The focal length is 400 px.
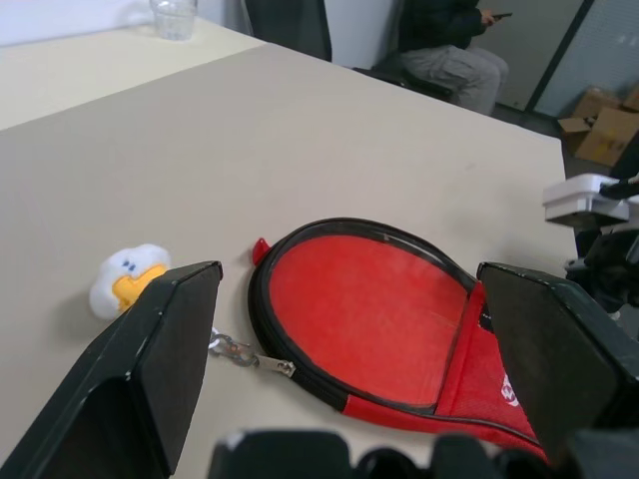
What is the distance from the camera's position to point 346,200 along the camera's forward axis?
0.39 meters

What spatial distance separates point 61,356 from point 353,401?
0.520 feet

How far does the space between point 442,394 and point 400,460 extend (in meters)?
0.20

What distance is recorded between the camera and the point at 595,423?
0.200ft

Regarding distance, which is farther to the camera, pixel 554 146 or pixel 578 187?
pixel 554 146

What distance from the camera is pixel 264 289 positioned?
0.27m

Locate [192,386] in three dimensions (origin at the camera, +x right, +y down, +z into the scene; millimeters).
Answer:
(-25, 29, 79)

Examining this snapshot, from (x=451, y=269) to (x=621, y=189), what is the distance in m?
0.13

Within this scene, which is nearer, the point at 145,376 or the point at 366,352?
the point at 145,376

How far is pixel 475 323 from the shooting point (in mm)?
285

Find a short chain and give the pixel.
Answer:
(240, 351)

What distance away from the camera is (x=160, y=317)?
0.07 m

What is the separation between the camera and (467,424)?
220 mm

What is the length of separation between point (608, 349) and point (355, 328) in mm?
211

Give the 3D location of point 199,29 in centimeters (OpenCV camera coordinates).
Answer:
(-23.4, -42.8, 77.5)

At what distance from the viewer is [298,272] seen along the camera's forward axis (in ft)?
0.96

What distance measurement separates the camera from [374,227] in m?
0.35

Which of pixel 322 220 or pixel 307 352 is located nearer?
pixel 307 352
